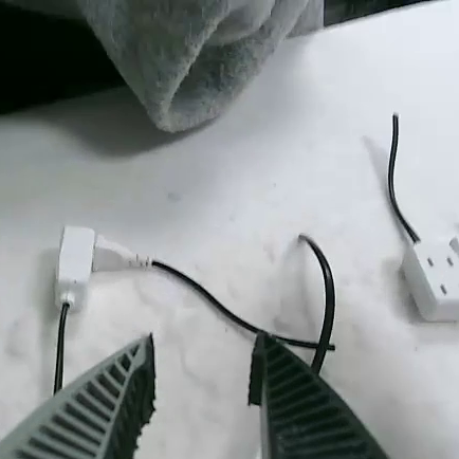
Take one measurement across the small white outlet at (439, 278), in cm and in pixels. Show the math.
True span ≈ 4.8 cm
Edge pixels: (423, 242), (457, 320)
Span in pixels = √((457 − 423)² + (320 − 242)²) = 85 px
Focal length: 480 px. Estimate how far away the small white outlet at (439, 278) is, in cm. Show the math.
Depth = focal length × true span ÷ span in pixels = 480 × 4.8 ÷ 85 = 27.1 cm
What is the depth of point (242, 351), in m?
0.269
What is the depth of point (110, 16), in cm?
31.5
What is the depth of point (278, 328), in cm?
27.6
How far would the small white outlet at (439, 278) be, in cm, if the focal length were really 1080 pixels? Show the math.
Depth = focal length × true span ÷ span in pixels = 1080 × 4.8 ÷ 85 = 61.0 cm
